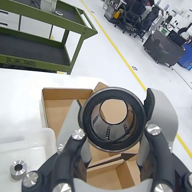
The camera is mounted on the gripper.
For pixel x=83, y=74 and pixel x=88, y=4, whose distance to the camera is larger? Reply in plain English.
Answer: Depth comparison of pixel x=83, y=74 and pixel x=88, y=4: the farther is pixel x=88, y=4.
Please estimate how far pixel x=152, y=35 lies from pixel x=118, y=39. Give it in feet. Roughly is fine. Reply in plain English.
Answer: The vector from pixel x=152, y=35 to pixel x=118, y=39 has a length of 4 ft.
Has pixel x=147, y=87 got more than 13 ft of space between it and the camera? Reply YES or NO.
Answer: NO
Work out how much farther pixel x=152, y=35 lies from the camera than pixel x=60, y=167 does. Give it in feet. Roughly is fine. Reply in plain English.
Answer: Measured from the camera, pixel x=152, y=35 sits behind pixel x=60, y=167 by 12 ft.
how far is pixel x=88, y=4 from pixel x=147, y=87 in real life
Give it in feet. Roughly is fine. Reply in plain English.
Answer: Pixel x=88, y=4 lies at a distance from pixel x=147, y=87 of about 12 ft.
